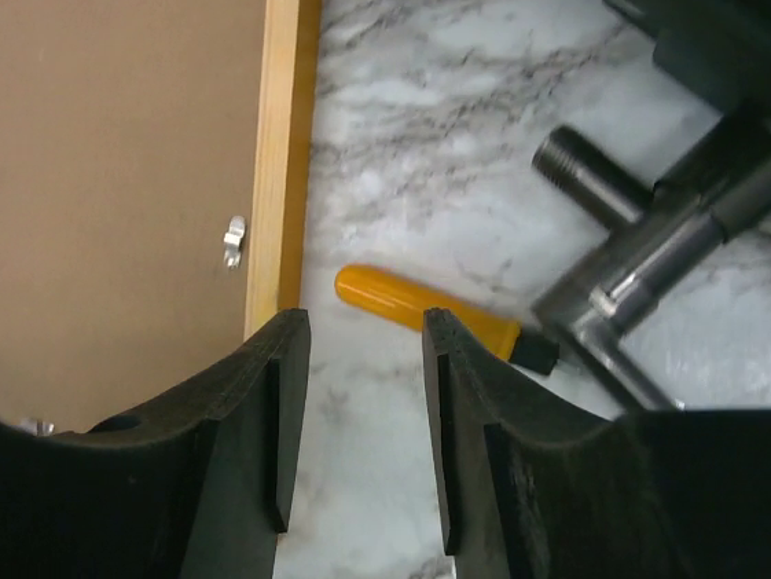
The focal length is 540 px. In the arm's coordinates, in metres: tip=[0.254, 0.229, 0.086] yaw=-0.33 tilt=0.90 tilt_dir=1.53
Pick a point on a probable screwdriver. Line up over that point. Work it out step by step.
Probable screwdriver: at (377, 290)
Spot straight below the gripper: (429, 297)
Error right in the image ≈ -0.020 m
Error up in the image ≈ 0.003 m
Image right, in the arm's axes = (cos(yaw), sin(yaw)) = (cos(-0.33), sin(-0.33)) = (0.946, -0.324)
Image up, in the arm's axes = (-sin(yaw), cos(yaw)) = (0.324, 0.946)
Move = error right × image right + error up × image up = -0.020 × (0.946, -0.324) + 0.003 × (0.324, 0.946) = (-0.018, 0.009) m
Target = tip + move = (0.254, 0.229) + (-0.018, 0.009) = (0.236, 0.238) m
Length of the move = √((-0.018)² + 0.009²) = 0.02012 m
Lined up before moving (within 0.02 m)? 0.02012 ≥ 0.02, so no
